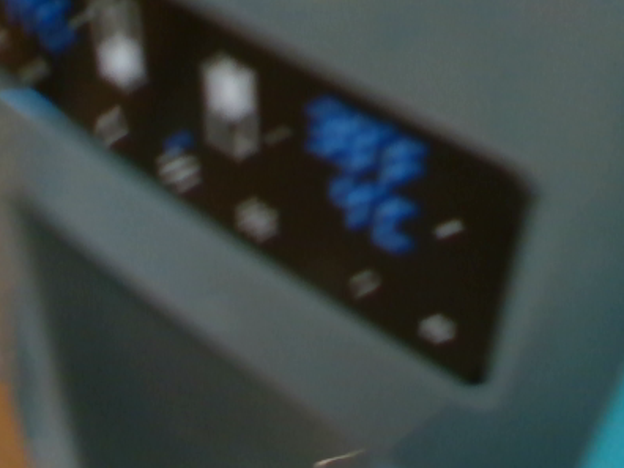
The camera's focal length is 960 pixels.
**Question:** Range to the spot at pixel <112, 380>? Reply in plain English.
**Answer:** About 25.0 centimetres from the camera.

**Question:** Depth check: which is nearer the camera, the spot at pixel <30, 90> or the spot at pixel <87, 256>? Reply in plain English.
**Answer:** The spot at pixel <30, 90> is nearer the lens.

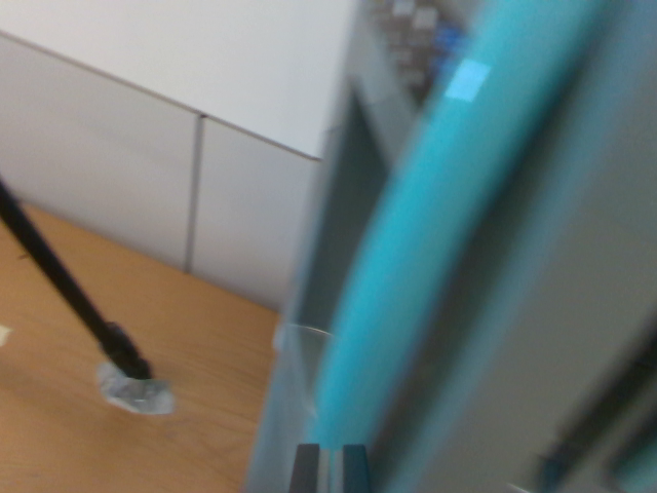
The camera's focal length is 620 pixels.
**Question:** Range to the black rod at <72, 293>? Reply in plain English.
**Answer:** About 44.4 centimetres from the camera.

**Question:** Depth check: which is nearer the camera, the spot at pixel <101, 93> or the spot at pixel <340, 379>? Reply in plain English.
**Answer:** The spot at pixel <340, 379> is nearer the lens.

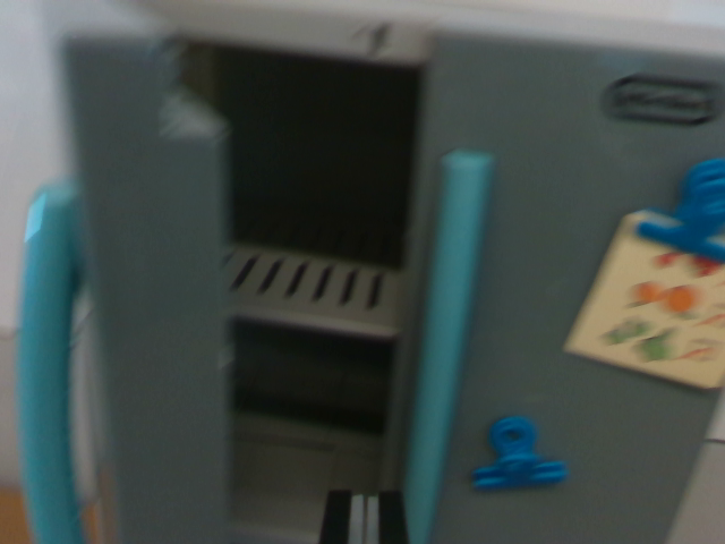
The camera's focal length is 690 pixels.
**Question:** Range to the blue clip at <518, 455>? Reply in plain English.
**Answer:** About 36.2 centimetres from the camera.

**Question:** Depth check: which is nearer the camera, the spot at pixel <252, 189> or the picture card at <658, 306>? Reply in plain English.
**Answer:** The picture card at <658, 306> is nearer the lens.

